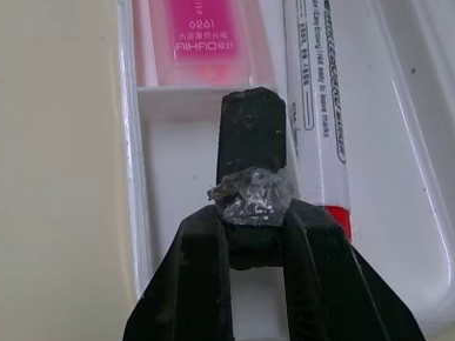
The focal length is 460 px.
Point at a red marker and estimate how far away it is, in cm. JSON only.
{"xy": [314, 106], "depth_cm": 12.5}
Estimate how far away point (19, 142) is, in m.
0.119
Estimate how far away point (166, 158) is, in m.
0.122
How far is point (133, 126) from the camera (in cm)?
12.2
